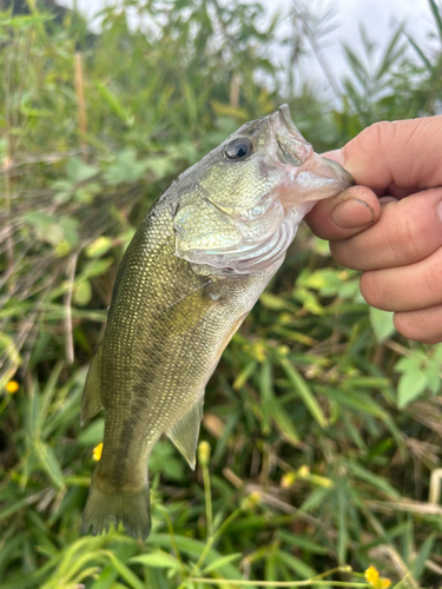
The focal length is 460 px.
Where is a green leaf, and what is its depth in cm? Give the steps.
Location: (304, 392)
Endpoints: (283, 358), (325, 427)
Size in the image = √((325 − 283)² + (427 − 358)²) = 81 px
Actual size ≈ 6.5 cm
Depth = focal length × actual size / size in the image = 460 × 6.5 / 81 = 36.9 cm
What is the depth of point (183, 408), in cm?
24.3
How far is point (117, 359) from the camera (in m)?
0.232
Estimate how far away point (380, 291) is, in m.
0.245
